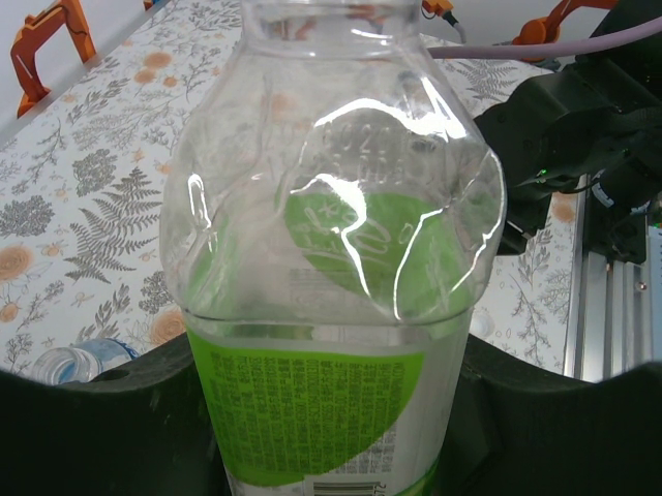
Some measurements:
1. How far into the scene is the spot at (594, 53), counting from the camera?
Roughly 0.275 m
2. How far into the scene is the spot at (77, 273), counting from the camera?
Roughly 0.424 m
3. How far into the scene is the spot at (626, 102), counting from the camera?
Roughly 0.260 m
